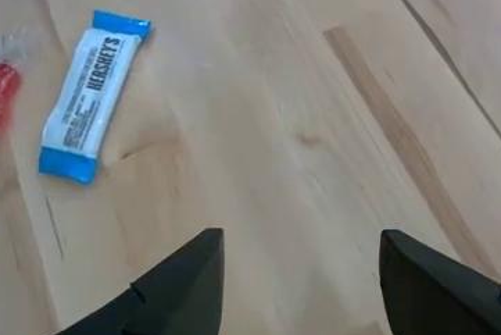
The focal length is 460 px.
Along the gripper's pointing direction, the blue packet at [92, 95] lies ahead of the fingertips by 13.7 cm.
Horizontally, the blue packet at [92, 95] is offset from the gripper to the left.
